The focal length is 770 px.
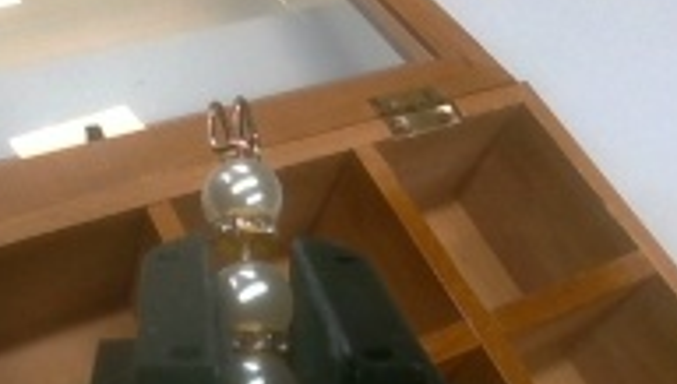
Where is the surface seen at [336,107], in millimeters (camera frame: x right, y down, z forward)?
(-2, -24, 230)

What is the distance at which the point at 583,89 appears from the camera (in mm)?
346

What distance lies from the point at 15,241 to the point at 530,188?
0.161m

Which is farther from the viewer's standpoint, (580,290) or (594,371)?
(594,371)

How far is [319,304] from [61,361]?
0.143 metres

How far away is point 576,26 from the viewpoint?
36.9 centimetres

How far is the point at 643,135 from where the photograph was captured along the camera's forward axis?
13.45 inches

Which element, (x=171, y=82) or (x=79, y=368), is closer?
(x=79, y=368)

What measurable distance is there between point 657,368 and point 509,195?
0.067 meters

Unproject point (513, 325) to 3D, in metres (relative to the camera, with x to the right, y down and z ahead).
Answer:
(0.042, 0.034, 0.203)

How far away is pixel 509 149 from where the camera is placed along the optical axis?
0.261 m

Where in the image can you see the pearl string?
[248, 361]

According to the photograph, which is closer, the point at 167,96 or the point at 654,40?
the point at 167,96

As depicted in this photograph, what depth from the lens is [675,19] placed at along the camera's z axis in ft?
1.300

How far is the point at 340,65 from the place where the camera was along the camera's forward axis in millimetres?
307

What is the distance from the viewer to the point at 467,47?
0.872 feet

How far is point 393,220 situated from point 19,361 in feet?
0.361

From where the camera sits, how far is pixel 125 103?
264 mm
